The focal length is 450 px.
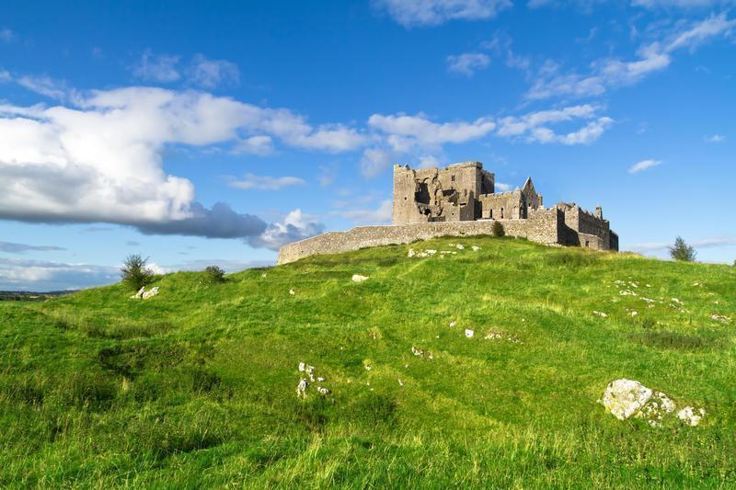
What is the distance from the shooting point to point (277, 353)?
1817 cm

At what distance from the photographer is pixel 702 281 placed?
102ft

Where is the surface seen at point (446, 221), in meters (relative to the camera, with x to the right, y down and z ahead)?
(11.32, -3.44, 64.62)

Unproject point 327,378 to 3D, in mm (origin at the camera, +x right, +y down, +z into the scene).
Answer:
(-1471, 4902, 16500)

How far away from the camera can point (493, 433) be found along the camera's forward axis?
38.5 ft

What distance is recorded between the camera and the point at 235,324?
21609mm

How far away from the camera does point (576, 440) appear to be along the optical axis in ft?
32.4

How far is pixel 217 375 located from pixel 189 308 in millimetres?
15017

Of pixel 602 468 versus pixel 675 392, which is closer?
pixel 602 468

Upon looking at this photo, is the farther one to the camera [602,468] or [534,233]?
[534,233]

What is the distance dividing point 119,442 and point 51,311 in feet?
76.1

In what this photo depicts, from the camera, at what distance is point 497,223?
5425cm

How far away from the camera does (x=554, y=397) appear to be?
47.9 feet

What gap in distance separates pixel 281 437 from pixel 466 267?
2876cm

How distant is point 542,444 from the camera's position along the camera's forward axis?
9.49 m

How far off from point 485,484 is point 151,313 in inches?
1063

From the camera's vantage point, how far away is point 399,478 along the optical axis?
24.6 ft

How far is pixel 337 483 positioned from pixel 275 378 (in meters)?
9.51

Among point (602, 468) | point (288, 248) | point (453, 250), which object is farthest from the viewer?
point (288, 248)

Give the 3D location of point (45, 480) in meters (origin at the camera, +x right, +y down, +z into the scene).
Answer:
(-5.49, 4.01, 7.64)

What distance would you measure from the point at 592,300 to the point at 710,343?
8563 mm

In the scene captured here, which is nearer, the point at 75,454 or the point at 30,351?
the point at 75,454

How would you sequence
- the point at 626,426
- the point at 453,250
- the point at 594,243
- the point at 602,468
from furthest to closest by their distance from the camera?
the point at 594,243
the point at 453,250
the point at 626,426
the point at 602,468
